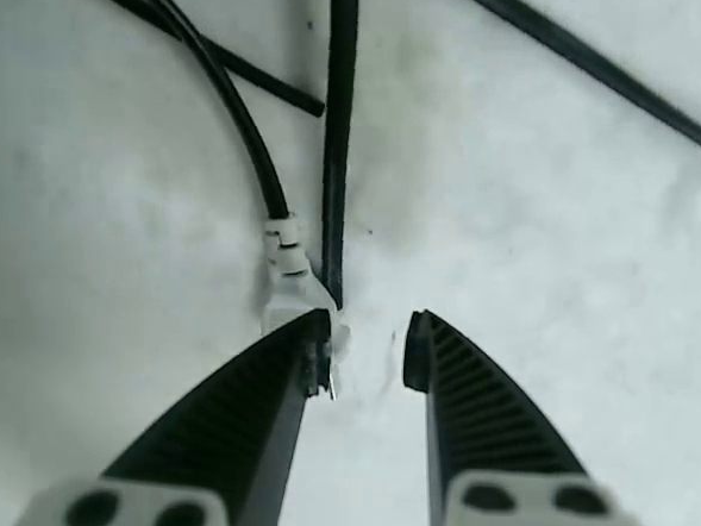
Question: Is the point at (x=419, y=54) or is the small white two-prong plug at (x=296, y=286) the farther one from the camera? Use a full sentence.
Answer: Between the point at (x=419, y=54) and the small white two-prong plug at (x=296, y=286), the one lying at greater depth is the small white two-prong plug at (x=296, y=286).

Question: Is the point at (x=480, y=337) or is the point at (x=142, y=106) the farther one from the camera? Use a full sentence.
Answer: Between the point at (x=480, y=337) and the point at (x=142, y=106), the one lying at greater depth is the point at (x=480, y=337).

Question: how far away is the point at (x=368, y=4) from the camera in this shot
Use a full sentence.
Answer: Seen from the camera, the point at (x=368, y=4) lies at a depth of 107 mm.

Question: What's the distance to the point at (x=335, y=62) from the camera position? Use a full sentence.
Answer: The picture puts the point at (x=335, y=62) at a depth of 111 mm.

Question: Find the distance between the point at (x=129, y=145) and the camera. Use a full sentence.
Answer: From the viewpoint of this photo, the point at (x=129, y=145) is 125 mm away.

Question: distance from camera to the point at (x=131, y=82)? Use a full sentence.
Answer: The camera sees the point at (x=131, y=82) at a depth of 117 mm.

